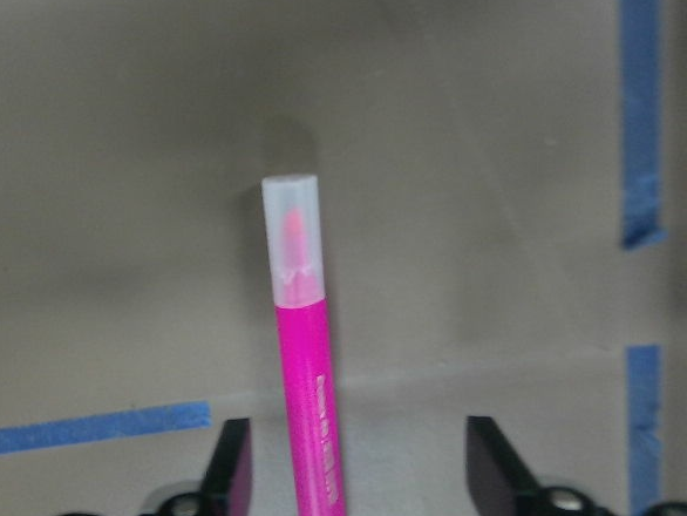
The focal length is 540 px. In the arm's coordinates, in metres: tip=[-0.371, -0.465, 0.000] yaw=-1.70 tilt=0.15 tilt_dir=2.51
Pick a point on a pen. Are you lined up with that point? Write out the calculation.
Pen: at (310, 411)
Going straight down, the gripper lands at: (357, 410)
Error right in the image ≈ -0.015 m
Error up in the image ≈ 0.005 m
Image right, in the arm's axes = (cos(yaw), sin(yaw)) = (cos(-1.70), sin(-1.70)) = (-0.129, -0.992)
Image up, in the arm's axes = (-sin(yaw), cos(yaw)) = (0.992, -0.129)
Move = error right · image right + error up · image up = -0.015 · (-0.129, -0.992) + 0.005 · (0.992, -0.129) = (0.007, 0.014) m
Target = tip + move = (-0.371, -0.465) + (0.007, 0.014) = (-0.364, -0.451) m
Length of the move = √(0.007² + 0.014²) = 0.016 m
Lined up (within 0.02 m)? 0.016 < 0.02, so yes
